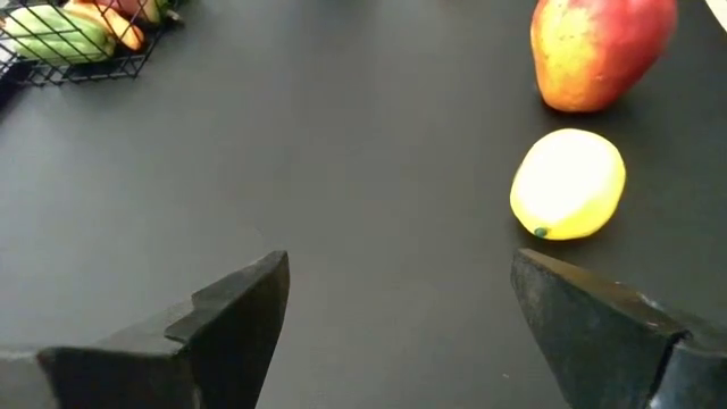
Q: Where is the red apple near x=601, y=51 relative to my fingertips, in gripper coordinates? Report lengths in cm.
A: 12.4 cm right, 6.8 cm up, 13.2 cm forward
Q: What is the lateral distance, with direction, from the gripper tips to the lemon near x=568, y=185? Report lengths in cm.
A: 9.3 cm right
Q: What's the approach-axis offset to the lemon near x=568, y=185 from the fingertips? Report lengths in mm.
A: 85 mm
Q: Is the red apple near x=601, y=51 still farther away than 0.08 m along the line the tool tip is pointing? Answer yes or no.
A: yes
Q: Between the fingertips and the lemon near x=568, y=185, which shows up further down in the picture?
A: the fingertips
